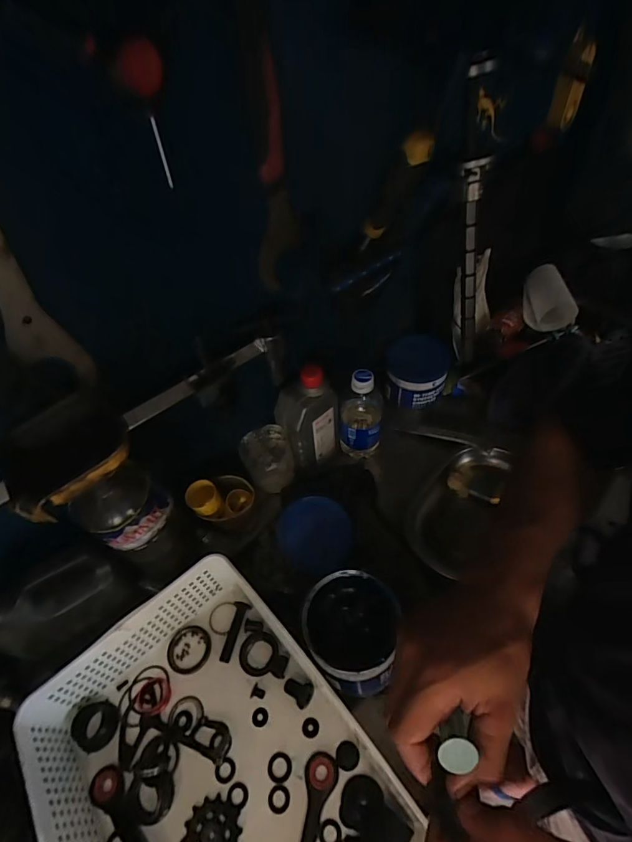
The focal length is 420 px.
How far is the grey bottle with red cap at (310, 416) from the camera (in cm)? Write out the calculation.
Edges: (308, 365), (307, 468)
Real size ~ 15.0 cm
Apparent size = sqrt((308 - 307)**2 + (468 - 365)**2) = 103 px
Distance from the camera = focal length * real size / apparent size = 420 * 15.0 / 103 = 61.2 cm
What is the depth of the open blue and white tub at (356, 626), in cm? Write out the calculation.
Edges: (350, 569), (350, 698)
Real size ~ 14.1 cm
Apparent size = 698 - 569 = 129 px
Distance from the camera = focal length * real size / apparent size = 420 * 14.1 / 129 = 45.9 cm
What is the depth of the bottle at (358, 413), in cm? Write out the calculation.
Edges: (365, 369), (357, 457)
Real size ~ 13.2 cm
Apparent size = sqrt((365 - 357)**2 + (457 - 369)**2) = 88 px
Distance from the camera = focal length * real size / apparent size = 420 * 13.2 / 88 = 63.0 cm
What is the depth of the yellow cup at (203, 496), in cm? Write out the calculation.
Edges: (203, 479), (203, 517)
Real size ~ 4.9 cm
Apparent size = 517 - 479 = 38 px
Distance from the camera = focal length * real size / apparent size = 420 * 4.9 / 38 = 54.2 cm
